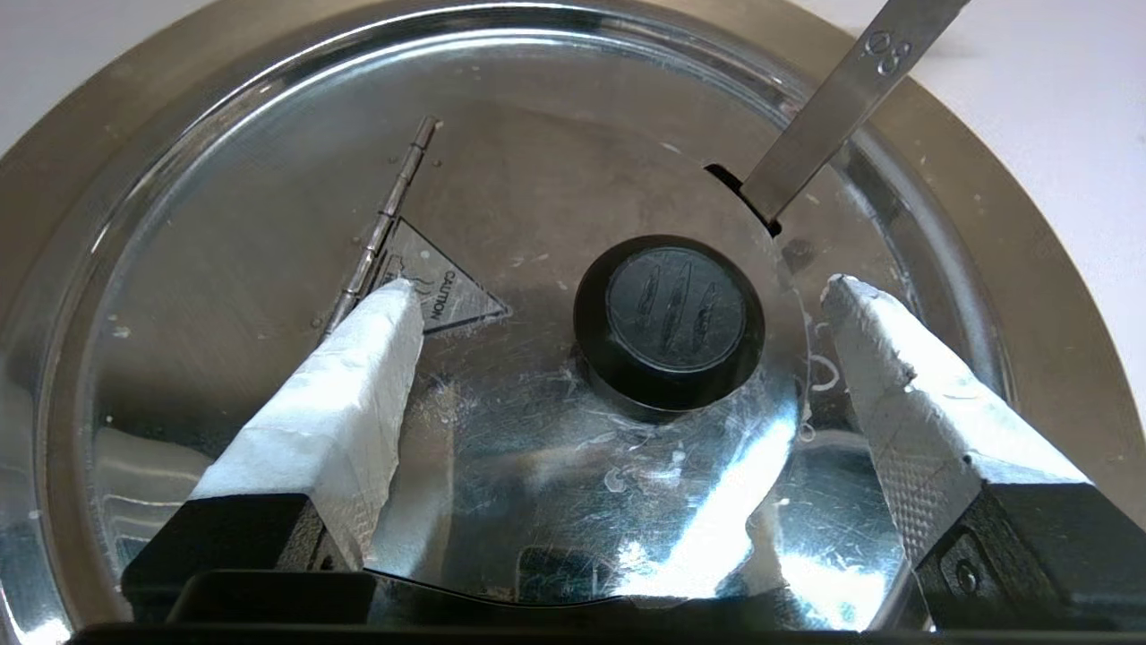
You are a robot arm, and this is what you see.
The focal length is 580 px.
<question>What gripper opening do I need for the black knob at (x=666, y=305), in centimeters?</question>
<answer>4.1</answer>
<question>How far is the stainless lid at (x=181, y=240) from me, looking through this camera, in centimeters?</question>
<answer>15.2</answer>
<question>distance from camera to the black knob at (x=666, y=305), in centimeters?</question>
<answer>13.0</answer>
